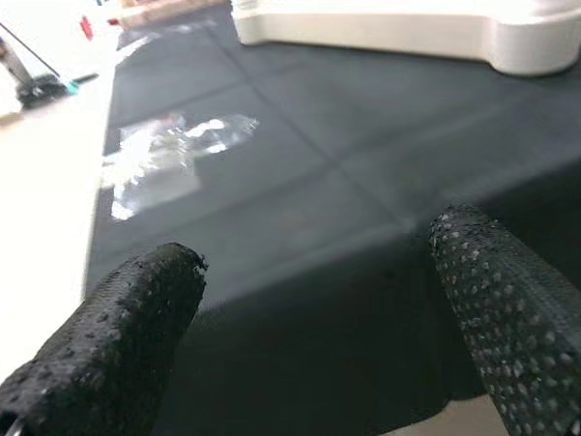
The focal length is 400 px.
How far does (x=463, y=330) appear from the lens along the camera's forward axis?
0.084 meters

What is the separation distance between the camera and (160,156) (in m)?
0.301

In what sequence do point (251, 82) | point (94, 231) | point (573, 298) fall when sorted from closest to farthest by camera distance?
point (573, 298) < point (94, 231) < point (251, 82)

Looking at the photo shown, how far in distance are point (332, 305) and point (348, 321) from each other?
1.3 centimetres

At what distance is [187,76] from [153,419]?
441 mm

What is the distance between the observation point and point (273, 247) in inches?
7.75

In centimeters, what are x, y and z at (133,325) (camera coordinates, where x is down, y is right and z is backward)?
(1.8, -2.6, -6.6)

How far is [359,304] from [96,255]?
14.8 cm

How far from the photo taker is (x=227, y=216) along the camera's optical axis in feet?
0.739

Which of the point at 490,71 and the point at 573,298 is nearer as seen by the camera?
the point at 573,298

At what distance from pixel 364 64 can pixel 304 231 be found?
233 millimetres

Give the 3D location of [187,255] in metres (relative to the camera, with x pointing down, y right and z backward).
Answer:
(0.009, -0.025, -0.095)

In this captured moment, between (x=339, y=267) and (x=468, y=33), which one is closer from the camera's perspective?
(x=339, y=267)

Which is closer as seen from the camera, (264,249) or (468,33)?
(264,249)

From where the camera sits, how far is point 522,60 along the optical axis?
278 mm

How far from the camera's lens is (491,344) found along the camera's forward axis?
0.073m

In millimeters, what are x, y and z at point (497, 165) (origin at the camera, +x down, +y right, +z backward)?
(-27, 108, -206)

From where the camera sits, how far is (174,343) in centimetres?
8.4

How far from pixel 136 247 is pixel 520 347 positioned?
199 millimetres

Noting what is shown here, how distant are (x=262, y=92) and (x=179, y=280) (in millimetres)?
305

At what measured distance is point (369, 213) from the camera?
7.81 inches

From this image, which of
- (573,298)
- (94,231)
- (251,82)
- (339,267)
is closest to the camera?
(573,298)

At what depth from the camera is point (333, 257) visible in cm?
18.5
